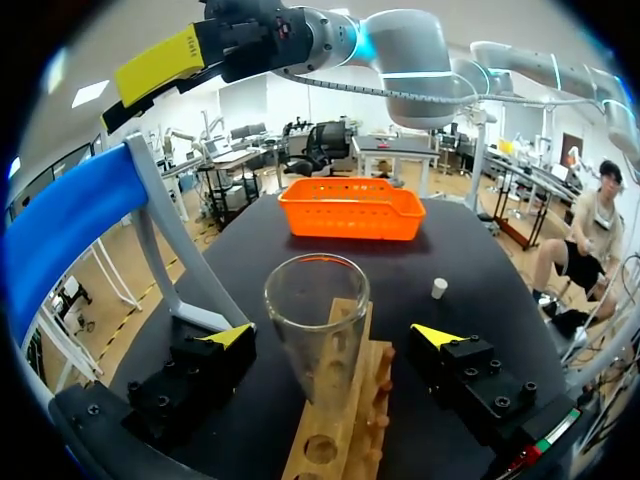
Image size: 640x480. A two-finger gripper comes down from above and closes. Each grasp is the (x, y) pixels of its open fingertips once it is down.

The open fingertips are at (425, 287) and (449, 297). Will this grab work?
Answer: Yes

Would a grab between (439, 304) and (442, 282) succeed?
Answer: Yes

